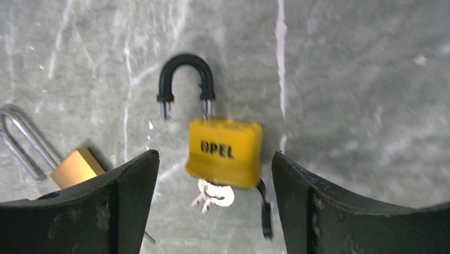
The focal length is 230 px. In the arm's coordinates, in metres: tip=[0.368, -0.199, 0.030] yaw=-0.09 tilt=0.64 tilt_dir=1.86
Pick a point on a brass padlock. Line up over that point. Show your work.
Brass padlock: at (78, 169)
Where the gripper would land: (215, 155)
Error right in the image: about -0.130 m
Error up in the image: about -0.035 m
Image right, in the arm's axes = (cos(yaw), sin(yaw)) = (cos(-0.09), sin(-0.09)) = (0.996, -0.090)
Image up, in the arm's axes = (-sin(yaw), cos(yaw)) = (0.090, 0.996)
Move = error right * image right + error up * image up = -0.130 * (0.996, -0.090) + (-0.035) * (0.090, 0.996) = (-0.133, -0.023) m
Goal = tip + move = (0.368, -0.199) + (-0.133, -0.023) = (0.235, -0.222) m
Distance to move = sqrt((-0.133)^2 + (-0.023)^2) = 0.135 m
Lined up before the move (within 0.02 m)? 0.135 >= 0.02, so no
